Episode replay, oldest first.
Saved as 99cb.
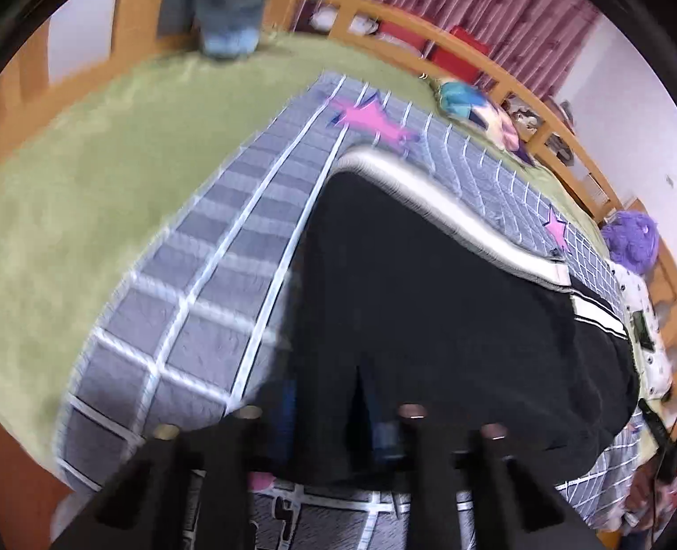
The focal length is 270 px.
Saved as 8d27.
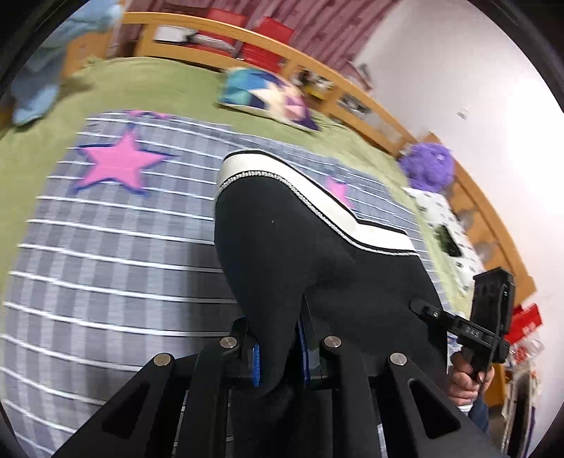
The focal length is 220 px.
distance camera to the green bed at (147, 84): 440mm
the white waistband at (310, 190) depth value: 191mm
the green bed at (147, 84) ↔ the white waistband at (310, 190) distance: 667mm
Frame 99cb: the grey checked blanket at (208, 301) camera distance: 138mm
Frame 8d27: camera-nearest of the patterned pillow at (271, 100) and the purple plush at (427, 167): the patterned pillow
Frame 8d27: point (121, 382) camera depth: 130mm
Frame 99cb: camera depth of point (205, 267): 149mm
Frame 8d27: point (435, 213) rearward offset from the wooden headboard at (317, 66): 211mm
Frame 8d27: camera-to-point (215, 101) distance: 535mm
